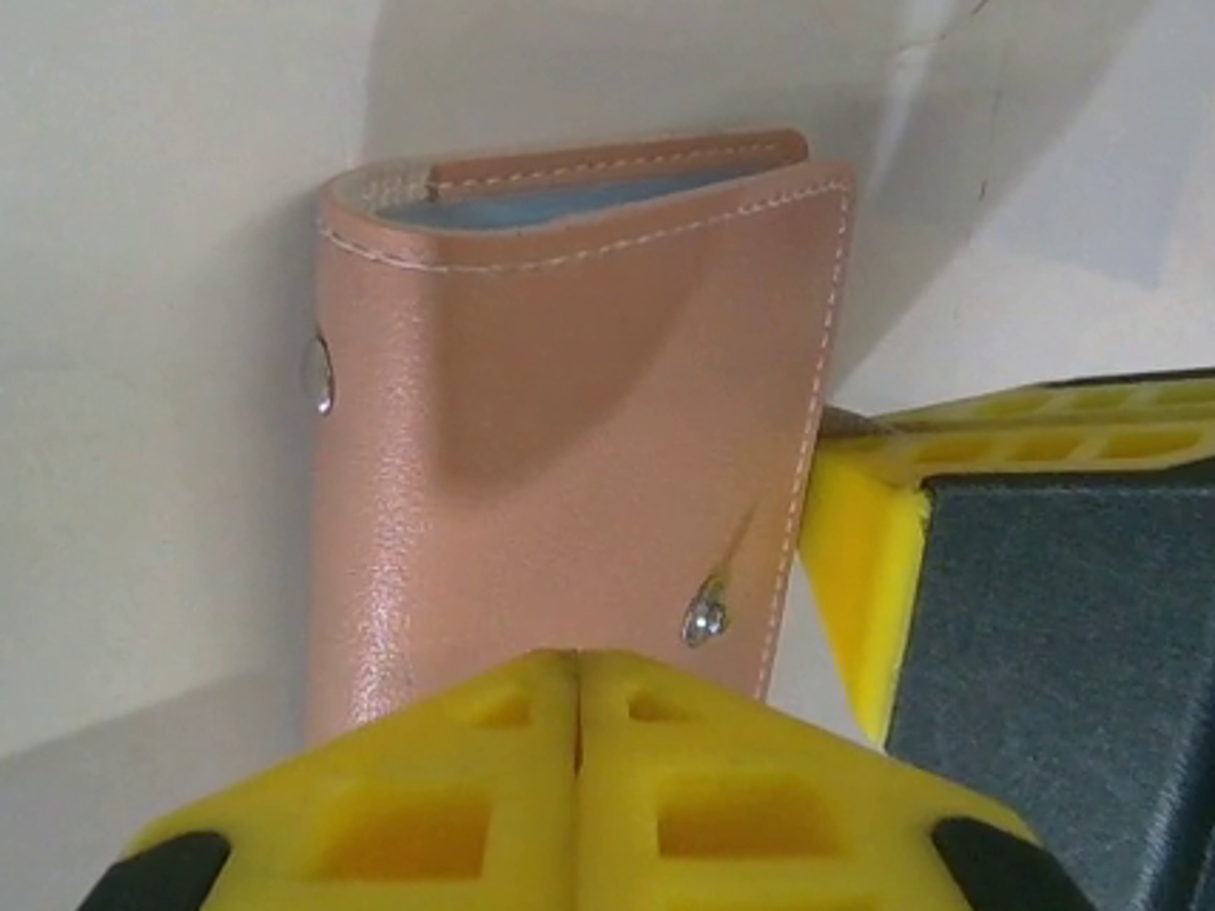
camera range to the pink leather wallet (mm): 99
